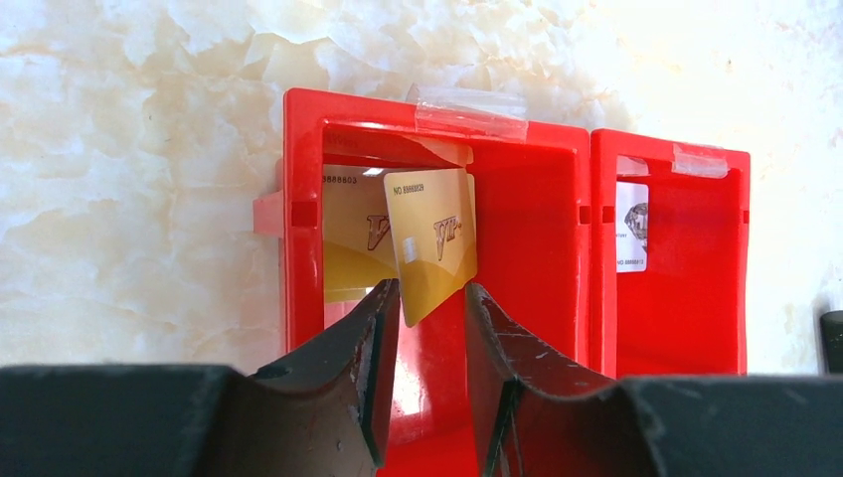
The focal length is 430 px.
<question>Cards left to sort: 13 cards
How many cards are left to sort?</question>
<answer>There are 13 cards left to sort.</answer>
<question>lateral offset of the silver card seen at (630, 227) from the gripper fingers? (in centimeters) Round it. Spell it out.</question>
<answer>right: twelve centimetres</answer>
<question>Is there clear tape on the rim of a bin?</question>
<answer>Yes, there is.</answer>
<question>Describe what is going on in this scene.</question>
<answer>A black two-fingered gripper is reaching over red plastic bins that stand side by side on a pale marbled surface. Gold-coloured cards lie in the larger-looking bin beneath the gripper, and a white or silver card sits in the bin to the right. Pieces of clear tape are stuck to the rims of the bins.</answer>
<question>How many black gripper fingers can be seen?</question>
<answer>Two fingers.</answer>
